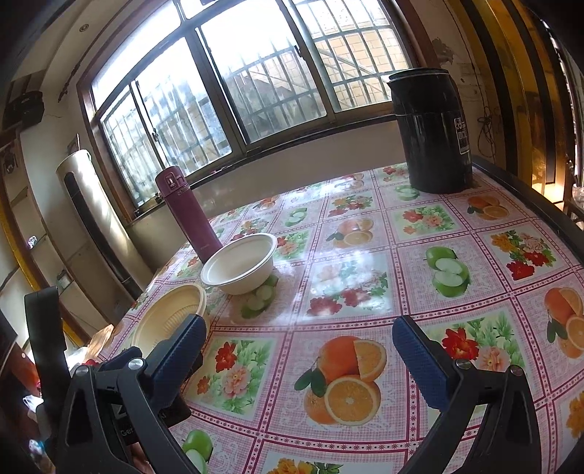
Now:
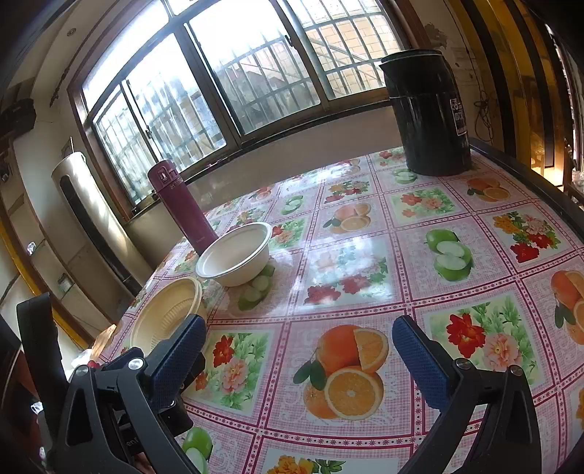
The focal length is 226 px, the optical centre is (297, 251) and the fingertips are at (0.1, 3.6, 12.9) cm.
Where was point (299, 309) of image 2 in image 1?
[302, 319]
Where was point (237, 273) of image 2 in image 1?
[242, 282]
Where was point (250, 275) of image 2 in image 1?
[254, 285]
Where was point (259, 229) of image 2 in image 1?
[264, 240]
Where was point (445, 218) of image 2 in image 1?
[444, 236]
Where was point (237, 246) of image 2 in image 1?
[242, 256]
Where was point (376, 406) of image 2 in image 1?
[373, 413]
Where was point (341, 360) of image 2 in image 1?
[341, 369]
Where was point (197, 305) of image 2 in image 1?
[202, 313]
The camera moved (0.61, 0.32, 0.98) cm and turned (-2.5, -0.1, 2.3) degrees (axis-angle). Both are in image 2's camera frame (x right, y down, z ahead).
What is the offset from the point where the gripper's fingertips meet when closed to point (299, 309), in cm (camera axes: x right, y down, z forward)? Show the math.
In image 1: (302, 319)
Lens distortion: small
With the camera's turn undone = (302, 319) rotated by (2.5, 0.1, -2.3) degrees = (305, 308)
Disparity in x = 305 - 299 = 6 px, too small to triangulate
Estimated depth: about 23.9 cm
Right of the camera = (x - centre x) * depth / focal length = (299 - 297) * 23.9 / 226 = 0.2 cm
Down from the camera = (y - centre y) * depth / focal length = (309 - 251) * 23.9 / 226 = 6.1 cm
From the fingertips = (right, down, depth) - fingertips = (0.2, 6.1, 23.9) - (0.1, 3.6, 12.9) = (0.1, 2.5, 11.0) cm
Between the fingers? no
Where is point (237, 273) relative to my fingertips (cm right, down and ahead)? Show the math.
In image 1: (242, 282)
Lens distortion: small
With the camera's turn undone = (242, 282) rotated by (2.5, 0.1, -2.3) degrees = (244, 274)
Disparity in x = 244 - 237 = 7 px, too small to triangulate
Estimated depth: about 28.2 cm
Right of the camera: about -7.7 cm
Down from the camera: about 2.8 cm
From the fingertips = (right, down, depth) - fingertips = (-7.7, 2.8, 28.2) - (0.1, 3.6, 12.9) = (-7.8, -0.8, 15.3) cm
Between the fingers? no
